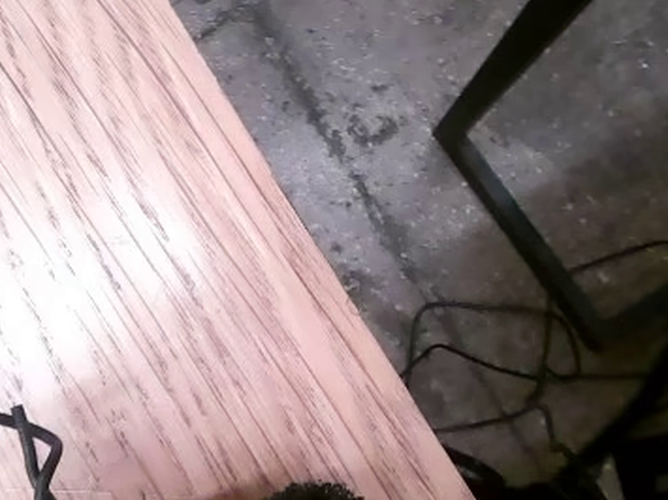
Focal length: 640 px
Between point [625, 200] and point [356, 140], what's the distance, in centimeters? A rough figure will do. It's about 28 centimeters.
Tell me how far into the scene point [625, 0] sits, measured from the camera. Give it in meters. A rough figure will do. Depth: 0.72 meters.
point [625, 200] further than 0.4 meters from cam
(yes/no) Yes
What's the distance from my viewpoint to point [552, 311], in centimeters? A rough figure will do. Point [552, 311] sits about 70 centimeters away.
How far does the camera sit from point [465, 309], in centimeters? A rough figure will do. It's about 69 centimeters away.
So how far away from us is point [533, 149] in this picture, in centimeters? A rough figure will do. Somewhere near 71 centimeters.
